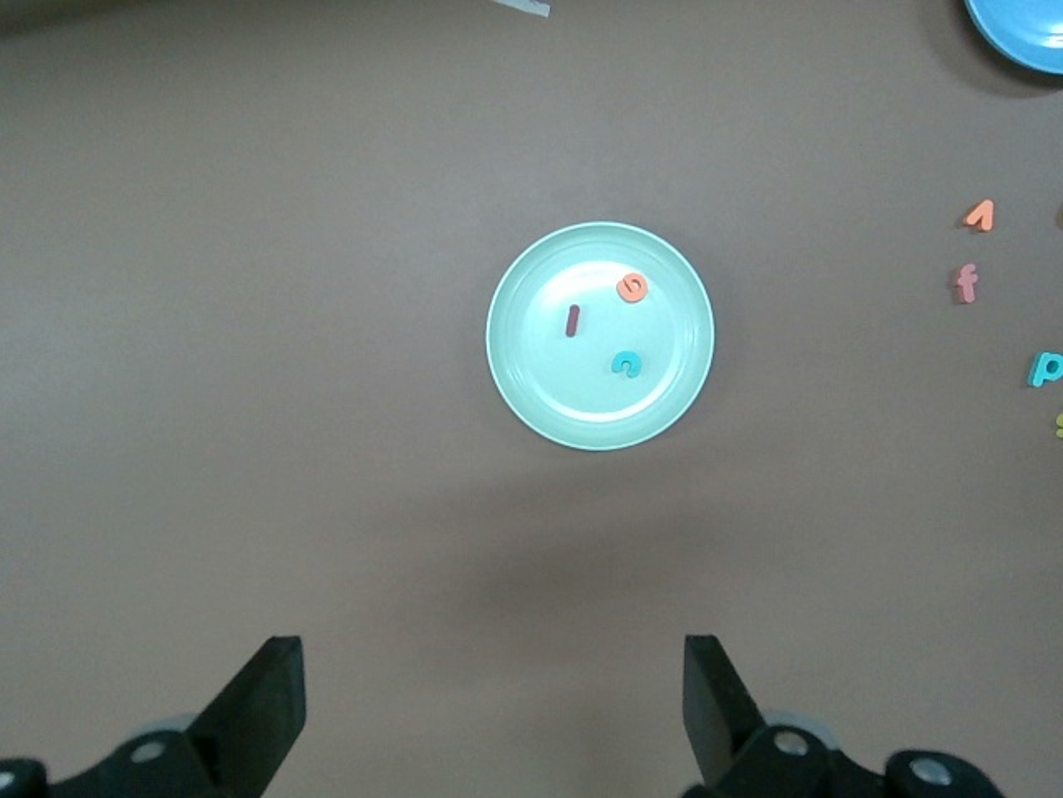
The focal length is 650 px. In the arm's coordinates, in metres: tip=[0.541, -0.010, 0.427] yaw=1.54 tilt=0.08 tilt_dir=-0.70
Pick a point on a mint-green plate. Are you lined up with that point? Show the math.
Mint-green plate: pixel (577, 389)
Going straight down, the gripper lands at: (549, 404)
Gap right in the picture ≈ 0.026 m
Gap up in the picture ≈ 0.013 m
Picture right, in the arm's axes = (cos(yaw), sin(yaw)) = (cos(1.54), sin(1.54)) = (0.031, 1.000)
Picture up, in the arm's axes = (-sin(yaw), cos(yaw)) = (-1.000, 0.031)
Move = gap right * picture right + gap up * picture up = 0.026 * (0.031, 1.000) + 0.013 * (-1.000, 0.031) = (-0.012, 0.026) m
Target = tip + move = (0.541, -0.010) + (-0.012, 0.026) = (0.529, 0.016) m
Length of the move = sqrt((-0.012)^2 + 0.026^2) = 0.029 m
Lined up (within 0.02 m)? 0.029 >= 0.02, so no
